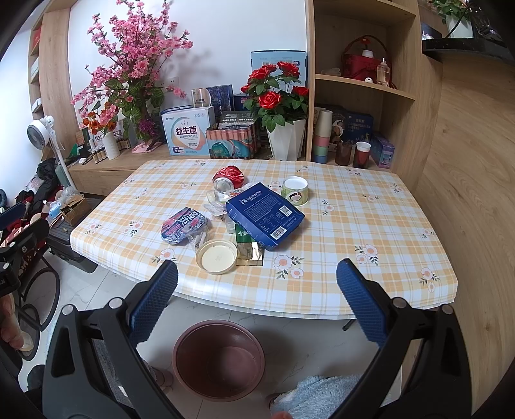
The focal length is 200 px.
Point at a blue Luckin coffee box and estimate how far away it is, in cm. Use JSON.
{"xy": [261, 211], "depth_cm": 45.2}
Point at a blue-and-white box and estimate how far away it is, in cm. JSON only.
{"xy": [186, 124], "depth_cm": 85.8}
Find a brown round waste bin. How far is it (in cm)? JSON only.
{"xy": [219, 360], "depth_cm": 58.6}
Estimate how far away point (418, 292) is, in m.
0.300
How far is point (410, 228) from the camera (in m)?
0.450
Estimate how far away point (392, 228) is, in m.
0.460
